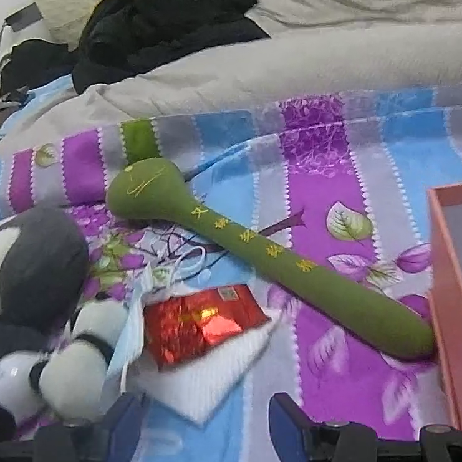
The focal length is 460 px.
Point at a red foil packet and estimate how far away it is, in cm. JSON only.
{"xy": [202, 325], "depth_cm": 36.7}
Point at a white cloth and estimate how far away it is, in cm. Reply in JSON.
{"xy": [214, 380], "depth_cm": 33.8}
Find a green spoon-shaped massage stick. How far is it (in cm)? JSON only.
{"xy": [259, 250], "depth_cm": 40.4}
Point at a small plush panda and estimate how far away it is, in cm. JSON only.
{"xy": [78, 368], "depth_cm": 33.7}
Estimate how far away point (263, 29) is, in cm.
79.4
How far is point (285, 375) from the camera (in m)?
0.33
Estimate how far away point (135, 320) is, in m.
0.31
